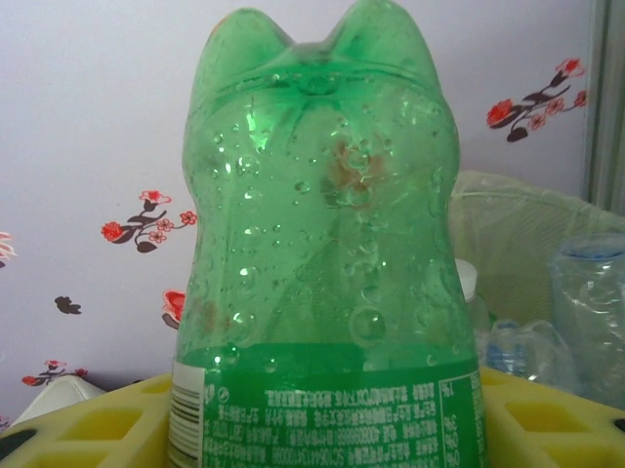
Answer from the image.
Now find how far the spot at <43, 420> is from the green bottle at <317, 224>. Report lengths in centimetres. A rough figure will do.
6 cm
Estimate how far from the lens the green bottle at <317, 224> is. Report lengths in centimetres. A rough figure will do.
7 cm
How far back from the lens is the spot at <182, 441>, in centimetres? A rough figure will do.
7 cm
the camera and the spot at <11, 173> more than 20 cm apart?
yes
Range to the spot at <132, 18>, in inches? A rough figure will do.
13 in
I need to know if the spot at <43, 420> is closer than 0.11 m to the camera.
yes
